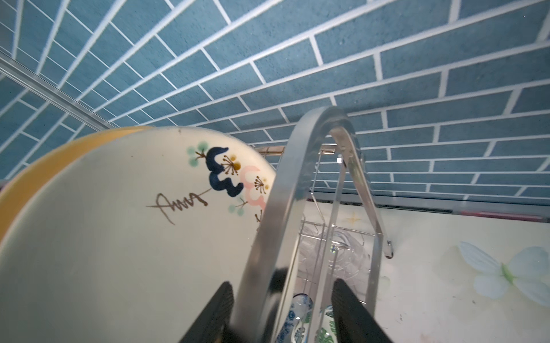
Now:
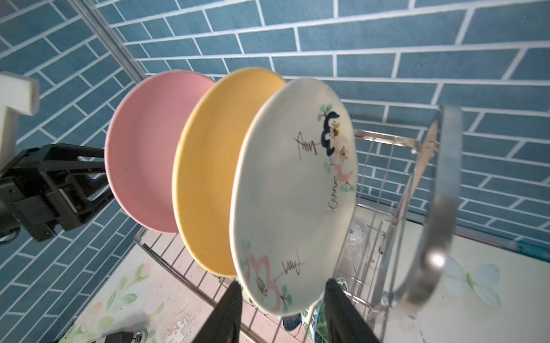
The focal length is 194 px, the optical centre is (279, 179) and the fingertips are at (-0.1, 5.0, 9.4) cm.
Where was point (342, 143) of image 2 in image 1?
[253, 173]
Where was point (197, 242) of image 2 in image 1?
out of view
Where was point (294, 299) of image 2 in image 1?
out of view
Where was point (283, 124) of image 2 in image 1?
[105, 200]
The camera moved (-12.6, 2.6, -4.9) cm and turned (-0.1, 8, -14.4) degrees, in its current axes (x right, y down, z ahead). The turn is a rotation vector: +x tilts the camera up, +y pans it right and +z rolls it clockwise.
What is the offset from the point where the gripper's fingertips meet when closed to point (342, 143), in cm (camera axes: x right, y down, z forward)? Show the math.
In image 1: (253, 173)
Lens distortion: small
Corrected for the turn = (253, 173) rotated by (0.1, -8, 14.4) degrees = (227, 163)
Parallax in x = 227 - 342 = -115 px
Pixels from centre = 227 - 279 = -52 px
Depth = (focal length * move right - pixels from centre * move ahead) / parallax = (194 * (-12.6) - (-52) * (-4.9)) / (-115) = (-2444.4 - 254.8) / (-115) = -2699.2 / (-115) = 23.5 cm
Right of the camera ≈ 7.6 cm
Down from the camera ≈ -4.1 cm
Offset = (right, down, depth) - fingertips = (7.6, -4.1, 23.5) - (-0.1, 5.0, 9.4) = (7.7, -9.1, 14.1) cm
Would closing now pinch that exact spot? no
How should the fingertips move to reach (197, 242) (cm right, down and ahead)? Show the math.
In image 1: out of view, so can't triangulate
Estimated depth ≈ 15.4 cm
Right of the camera ≈ -6.5 cm
Down from the camera ≈ 4.7 cm
Offset = (right, down, depth) - fingertips = (-6.5, 4.7, 15.4) - (-0.1, 5.0, 9.4) = (-6.4, -0.3, 6.0) cm
Would closing now pinch that exact spot? no
